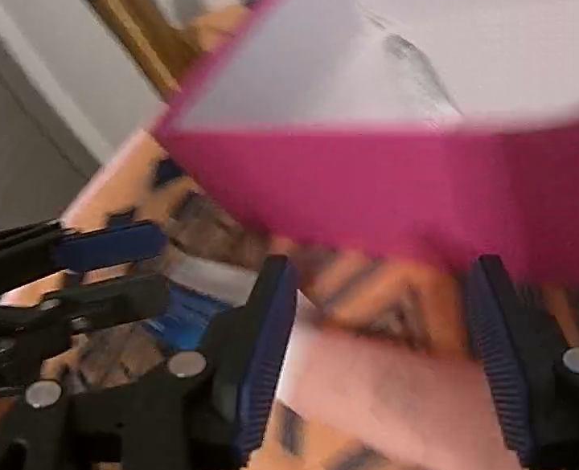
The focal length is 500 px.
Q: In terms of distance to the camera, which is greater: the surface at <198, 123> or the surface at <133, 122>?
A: The surface at <133, 122>
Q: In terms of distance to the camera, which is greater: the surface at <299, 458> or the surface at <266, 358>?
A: The surface at <299, 458>
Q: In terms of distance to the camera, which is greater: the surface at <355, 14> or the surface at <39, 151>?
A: The surface at <39, 151>
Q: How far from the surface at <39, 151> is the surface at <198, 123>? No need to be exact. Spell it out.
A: One hundred thirty centimetres
